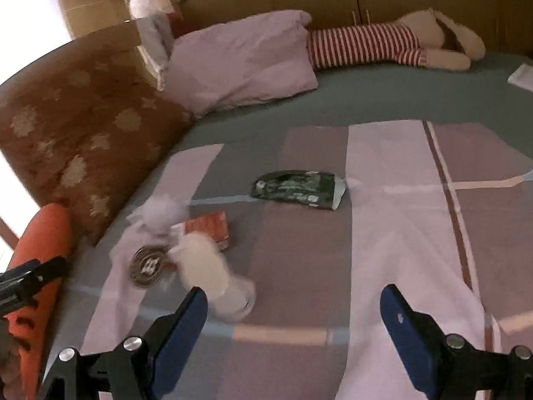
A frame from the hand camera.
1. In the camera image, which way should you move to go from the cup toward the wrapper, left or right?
right
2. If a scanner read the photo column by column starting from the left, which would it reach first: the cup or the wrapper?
the cup
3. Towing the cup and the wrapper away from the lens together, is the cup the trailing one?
yes
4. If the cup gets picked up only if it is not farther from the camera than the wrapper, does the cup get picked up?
yes
